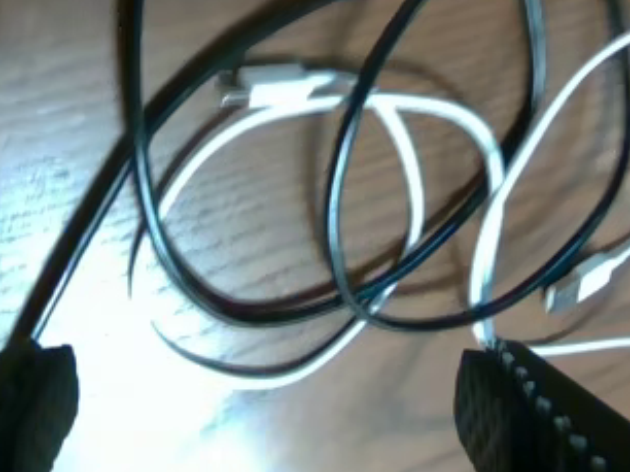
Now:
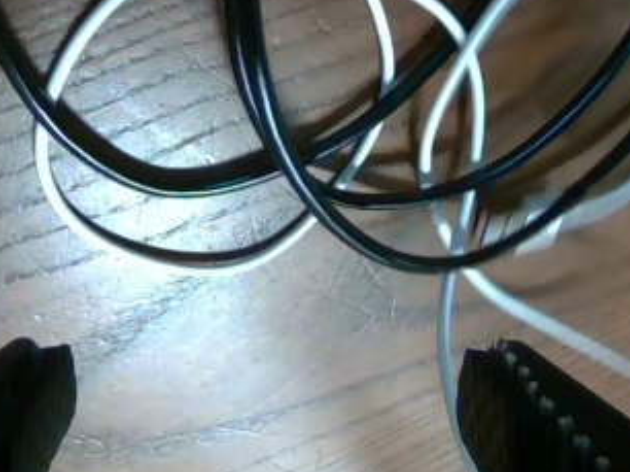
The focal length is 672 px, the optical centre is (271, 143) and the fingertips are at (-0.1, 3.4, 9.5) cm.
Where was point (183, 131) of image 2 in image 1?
[264, 271]
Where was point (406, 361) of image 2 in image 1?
[410, 465]
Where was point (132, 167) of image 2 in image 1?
[220, 300]
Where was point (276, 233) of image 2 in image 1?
[325, 343]
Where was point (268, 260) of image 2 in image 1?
[314, 371]
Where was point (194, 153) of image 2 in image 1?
[271, 287]
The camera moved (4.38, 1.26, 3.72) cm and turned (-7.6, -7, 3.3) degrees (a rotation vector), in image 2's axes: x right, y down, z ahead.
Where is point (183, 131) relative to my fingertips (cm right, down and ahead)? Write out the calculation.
Match in image 1: (264, 271)
Lens distortion: small
Corrected for the turn = (264, 271) rotated by (7.6, 7, -3.3) degrees = (351, 179)
Parallax in x = 351 - 183 = 168 px
Pixels from centre = 351 - 271 = 80 px
Depth = (focal length * move right - pixels from centre * move ahead) / parallax = (672 * 4.38 - 80 * 3.72) / 168 = (2943.36 - 297.6) / 168 = 2645.76 / 168 = 15.7 cm
Right of the camera = (x - centre x) * depth / focal length = (183 - 271) * 15.7 / 672 = -2.1 cm
Down from the camera = (y - centre y) * depth / focal length = (131 - 143) * 15.7 / 672 = -0.3 cm
Offset = (right, down, depth) - fingertips = (-2.1, -0.3, 15.7) - (-0.1, 3.4, 9.5) = (-2.0, -3.7, 6.2) cm
If I closed now, would that point be between the fingertips? no
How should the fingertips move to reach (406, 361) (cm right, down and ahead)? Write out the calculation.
Match in image 1: (410, 465)
Lens distortion: small
Corrected for the turn = (410, 465) rotated by (7.6, 7, -3.3) degrees = (504, 360)
Parallax in x = 504 - 406 = 98 px
Pixels from centre = 504 - 271 = 233 px
Depth = (focal length * move right - pixels from centre * move ahead) / parallax = (672 * 4.38 - 233 * 3.72) / 98 = (2943.36 - 866.76) / 98 = 2076.6 / 98 = 21.2 cm
Right of the camera = (x - centre x) * depth / focal length = (406 - 271) * 21.2 / 672 = 4.3 cm
Down from the camera = (y - centre y) * depth / focal length = (361 - 143) * 21.2 / 672 = 6.9 cm
Offset = (right, down, depth) - fingertips = (4.3, 6.9, 21.2) - (-0.1, 3.4, 9.5) = (4.4, 3.5, 11.7) cm
If I closed now, would that point be between the fingertips? no
